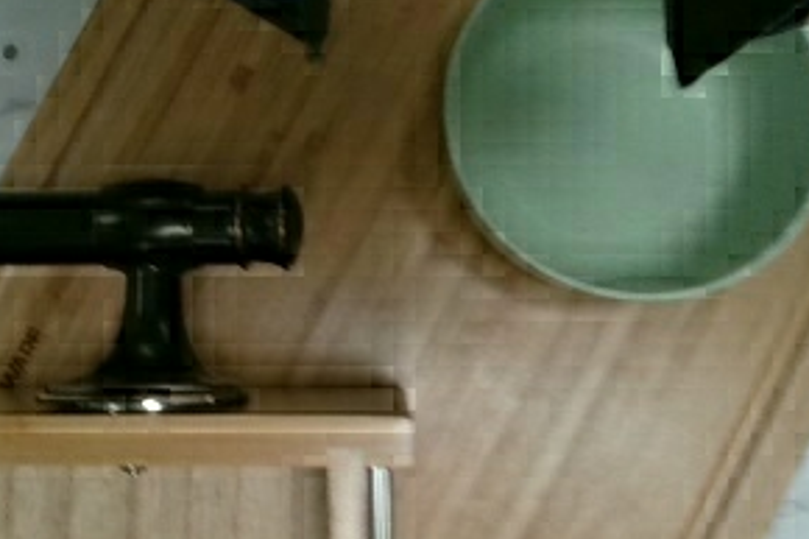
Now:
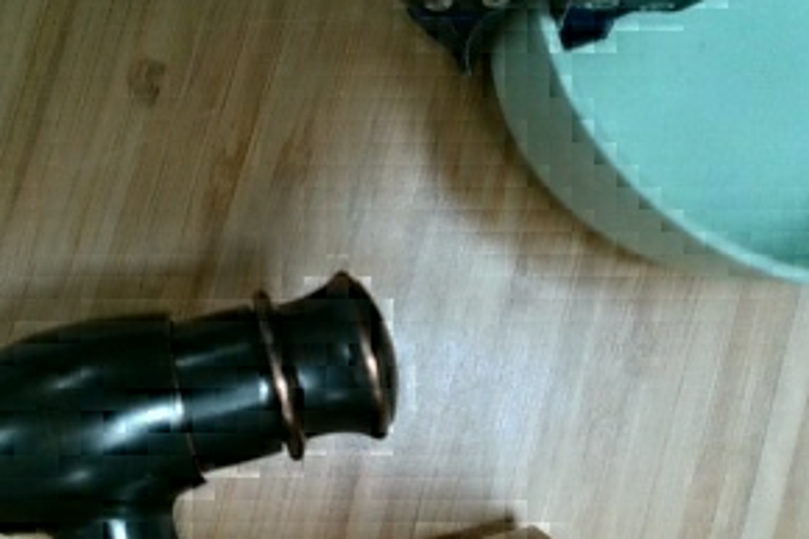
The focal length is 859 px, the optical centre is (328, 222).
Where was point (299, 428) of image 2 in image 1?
[243, 252]
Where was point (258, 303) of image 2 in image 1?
[241, 189]
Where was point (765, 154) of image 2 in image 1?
[608, 204]
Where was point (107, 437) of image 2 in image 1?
[156, 230]
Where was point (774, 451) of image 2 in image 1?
[571, 393]
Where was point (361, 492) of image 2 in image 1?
[305, 347]
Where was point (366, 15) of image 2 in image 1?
[379, 67]
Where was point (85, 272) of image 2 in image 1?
[181, 179]
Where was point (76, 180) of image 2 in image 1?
[189, 127]
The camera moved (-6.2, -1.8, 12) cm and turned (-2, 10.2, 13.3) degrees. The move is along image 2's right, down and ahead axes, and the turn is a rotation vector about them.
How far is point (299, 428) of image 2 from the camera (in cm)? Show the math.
In image 1: (243, 252)
Lens distortion: small
Without the rotation = (243, 252) rotated by (2, -10.2, -13.3) degrees = (92, 260)
Parallax in x = 92 - 299 = -207 px
Pixels from centre = 92 - 328 = -236 px
Depth = (focal length * move right - pixels from centre * move ahead) / parallax = (859 * (-6.2) - (-236) * 12) / (-207) = (-5325.8 - (-2832)) / (-207) = -2493.8 / (-207) = 12.0 cm
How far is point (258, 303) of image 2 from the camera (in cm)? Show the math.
In image 1: (241, 189)
Lens distortion: small
Without the rotation = (241, 189) rotated by (2, -10.2, -13.3) degrees = (74, 197)
Parallax in x = 74 - 258 = -184 px
Pixels from centre = 74 - 328 = -254 px
Depth = (focal length * move right - pixels from centre * move ahead) / parallax = (859 * (-6.2) - (-254) * 12) / (-184) = (-5325.8 - (-3048)) / (-184) = -2277.8 / (-184) = 12.4 cm
